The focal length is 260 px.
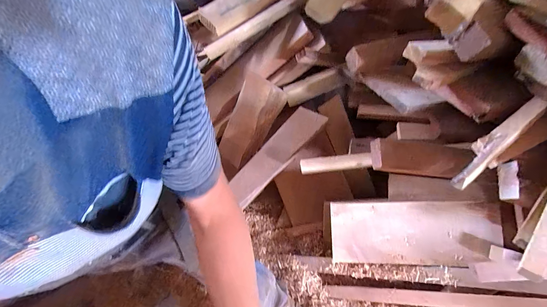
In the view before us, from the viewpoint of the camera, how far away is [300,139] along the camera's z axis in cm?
105.1

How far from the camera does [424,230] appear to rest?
2.967 feet

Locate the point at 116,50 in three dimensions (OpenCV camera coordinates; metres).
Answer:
(-0.109, -0.071, 0.182)

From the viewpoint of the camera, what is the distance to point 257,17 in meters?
1.089

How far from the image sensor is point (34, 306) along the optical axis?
2.994 ft

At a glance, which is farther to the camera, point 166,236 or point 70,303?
point 70,303

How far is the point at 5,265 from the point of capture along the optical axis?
248 mm

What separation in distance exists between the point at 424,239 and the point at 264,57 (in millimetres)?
933

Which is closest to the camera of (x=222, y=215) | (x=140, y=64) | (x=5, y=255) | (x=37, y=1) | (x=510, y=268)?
(x=37, y=1)

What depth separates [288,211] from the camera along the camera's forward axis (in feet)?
4.047

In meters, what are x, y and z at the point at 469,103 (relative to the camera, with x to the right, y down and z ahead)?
(0.614, -0.156, 0.822)

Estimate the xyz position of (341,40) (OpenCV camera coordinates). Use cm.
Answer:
(30.2, -50.2, 116.9)

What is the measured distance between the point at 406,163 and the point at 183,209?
0.665 m

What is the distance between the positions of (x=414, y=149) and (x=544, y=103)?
0.348 meters

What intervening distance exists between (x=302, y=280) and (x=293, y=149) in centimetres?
51.5

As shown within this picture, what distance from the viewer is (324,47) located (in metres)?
1.030

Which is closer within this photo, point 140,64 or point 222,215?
point 140,64

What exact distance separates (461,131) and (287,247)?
32.72 inches

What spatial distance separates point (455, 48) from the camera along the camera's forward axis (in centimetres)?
73.6

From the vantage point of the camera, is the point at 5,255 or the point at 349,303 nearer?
the point at 5,255

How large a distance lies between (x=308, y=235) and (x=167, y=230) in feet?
2.460

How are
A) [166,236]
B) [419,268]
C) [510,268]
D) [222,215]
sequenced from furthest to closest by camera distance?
[419,268] > [510,268] > [166,236] > [222,215]

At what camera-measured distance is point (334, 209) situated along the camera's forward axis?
3.108 feet
